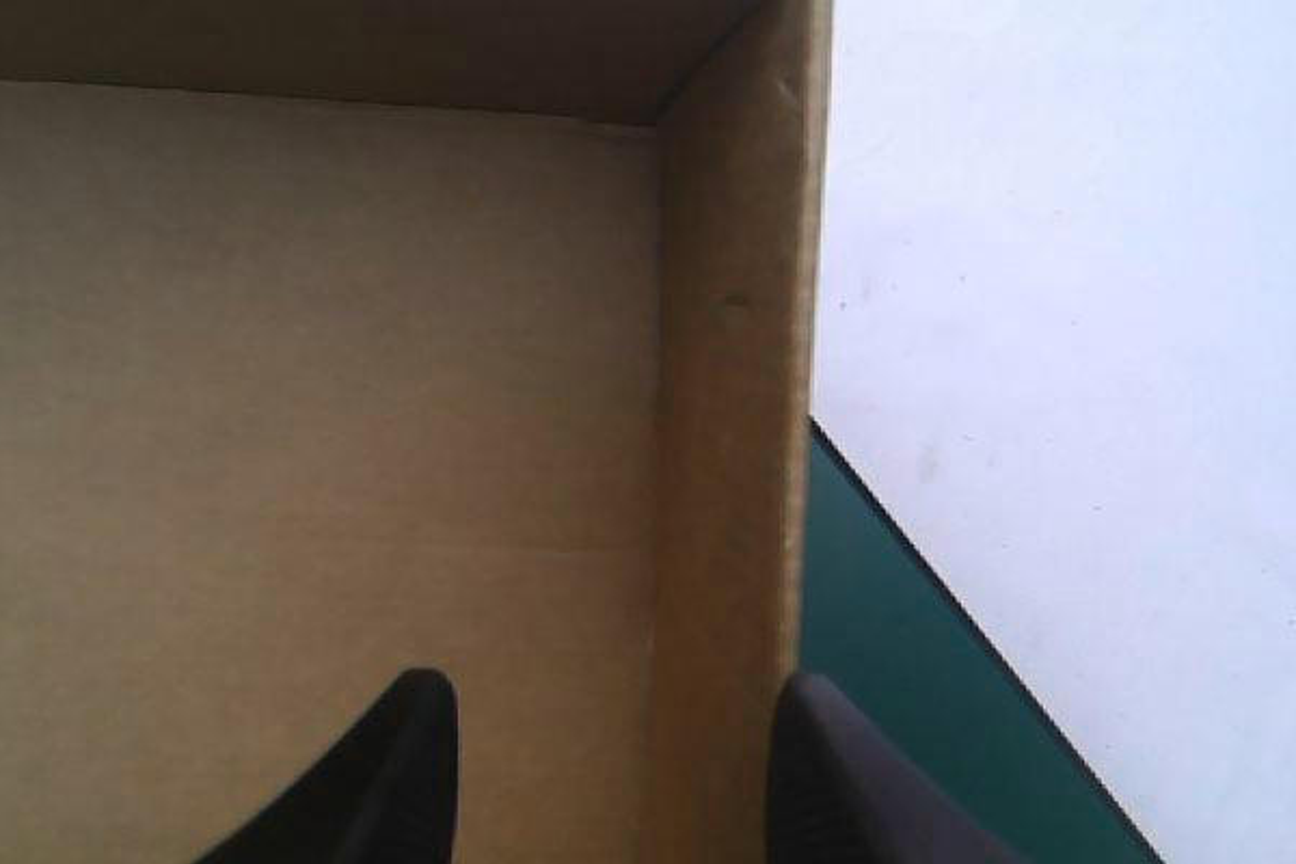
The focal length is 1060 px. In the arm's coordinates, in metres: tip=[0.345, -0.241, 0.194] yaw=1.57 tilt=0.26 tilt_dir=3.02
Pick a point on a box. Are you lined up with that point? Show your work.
Box: at (361, 340)
Going straight down, the gripper lands at: (591, 557)
Offset right in the picture ~ -0.050 m
Offset up in the picture ~ 0.047 m
Picture right, in the arm's axes = (cos(yaw), sin(yaw)) = (cos(1.57), sin(1.57)) = (0.001, 1.000)
Picture up, in the arm's axes = (-sin(yaw), cos(yaw)) = (-1.000, 0.001)
Move = offset right * picture right + offset up * picture up = -0.050 * (0.001, 1.000) + 0.047 * (-1.000, 0.001) = (-0.047, -0.050) m
New position = tip + move = (0.345, -0.241) + (-0.047, -0.050) = (0.298, -0.291) m
Length of the move = sqrt((-0.047)**2 + (-0.050)**2) = 0.069 m
Lined up (within 0.02 m)? 0.069 >= 0.02, so no
